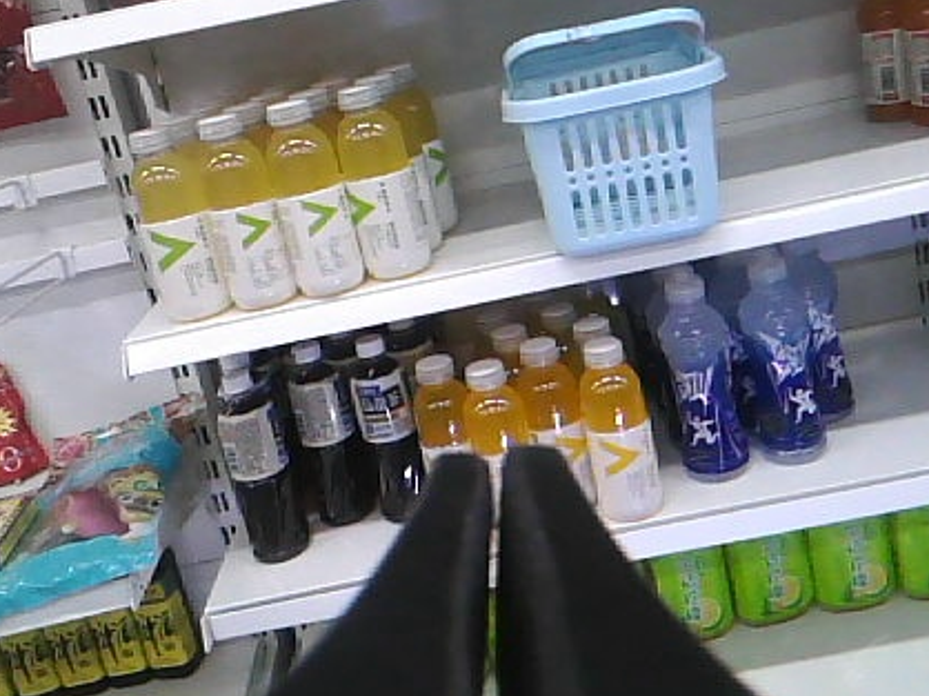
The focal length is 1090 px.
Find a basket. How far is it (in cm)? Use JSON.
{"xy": [612, 96], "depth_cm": 92.1}
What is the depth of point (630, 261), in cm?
100.6
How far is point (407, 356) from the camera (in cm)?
118.2
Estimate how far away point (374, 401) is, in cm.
116.5
